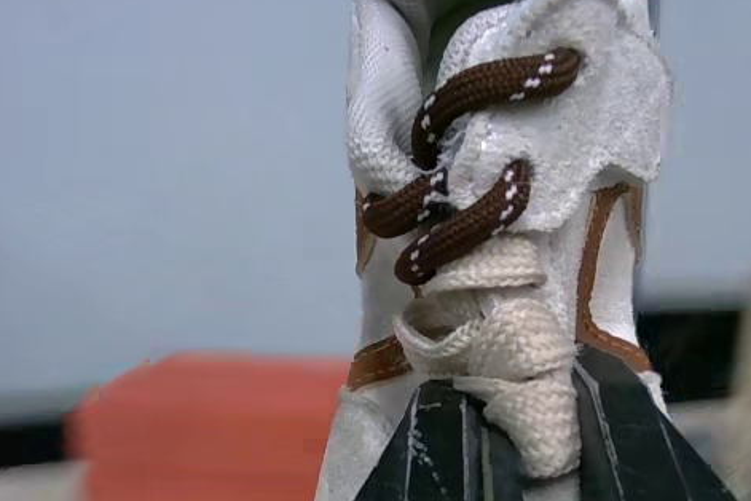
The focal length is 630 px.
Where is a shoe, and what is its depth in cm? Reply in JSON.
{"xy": [507, 112], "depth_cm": 8.1}
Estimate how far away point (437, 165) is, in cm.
8.3
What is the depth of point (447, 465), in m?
0.065
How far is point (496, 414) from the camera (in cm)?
7.5
